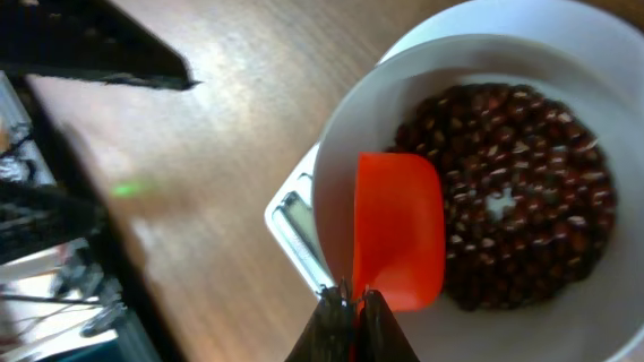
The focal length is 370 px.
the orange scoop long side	2 inches
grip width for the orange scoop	1 inch
